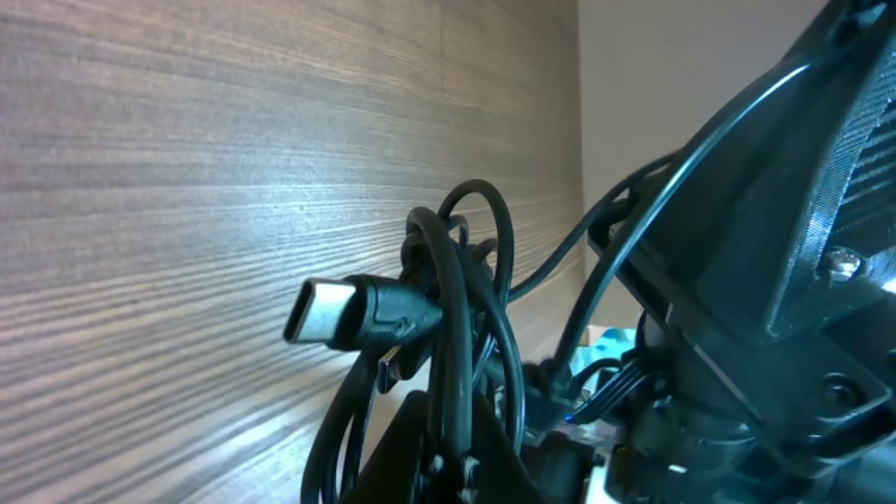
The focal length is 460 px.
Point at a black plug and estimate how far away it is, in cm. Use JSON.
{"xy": [361, 312], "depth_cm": 8.7}
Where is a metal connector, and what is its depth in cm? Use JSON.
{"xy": [325, 296], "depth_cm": 8.3}
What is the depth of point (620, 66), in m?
0.825
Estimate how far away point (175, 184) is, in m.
0.264
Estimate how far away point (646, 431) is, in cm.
20.6
